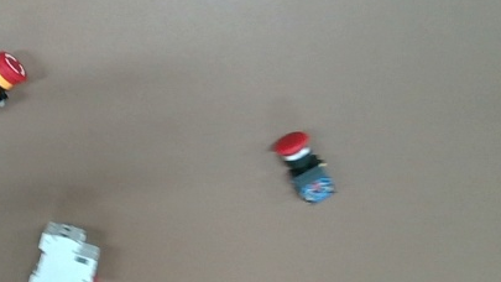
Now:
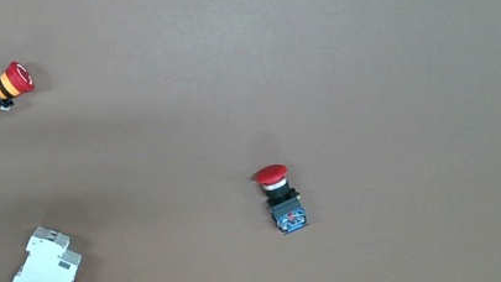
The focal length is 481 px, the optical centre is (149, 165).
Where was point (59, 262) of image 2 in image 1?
[76, 258]
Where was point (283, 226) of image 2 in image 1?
[308, 197]
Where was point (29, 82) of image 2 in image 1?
[20, 72]
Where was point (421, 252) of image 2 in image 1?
[457, 209]
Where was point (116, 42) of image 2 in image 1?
[110, 18]
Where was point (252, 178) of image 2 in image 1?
[271, 149]
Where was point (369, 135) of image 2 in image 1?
[394, 90]
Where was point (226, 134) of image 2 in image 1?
[239, 105]
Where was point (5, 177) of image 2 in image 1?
[8, 175]
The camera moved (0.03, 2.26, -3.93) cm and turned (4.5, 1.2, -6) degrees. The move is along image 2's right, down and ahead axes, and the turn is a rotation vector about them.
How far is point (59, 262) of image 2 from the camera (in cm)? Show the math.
Same point in image 1: (76, 258)
Lens distortion: small
Without the rotation = (76, 258) rotated by (-4.5, -1.2, 6) degrees = (53, 289)
Parallax in y = 289 - 262 = 27 px
Pixels from centre = 289 - 165 = 124 px
Depth = (focal length * move down - pixels from centre * move ahead) / parallax = (481 * 2.26 - 124 * (-3.93)) / 27 = (1087.06 - (-487.32)) / 27 = 1574.38 / 27 = 58.3 cm
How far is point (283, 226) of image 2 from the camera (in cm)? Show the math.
Same point in image 1: (308, 197)
Lens distortion: small
Without the rotation = (308, 197) rotated by (-4.5, -1.2, 6) degrees = (292, 251)
Parallax in y = 251 - 226 = 25 px
Pixels from centre = 251 - 165 = 86 px
Depth = (focal length * move down - pixels from centre * move ahead) / parallax = (481 * 2.26 - 86 * (-3.93)) / 25 = (1087.06 - (-337.98)) / 25 = 1425.04 / 25 = 57.0 cm
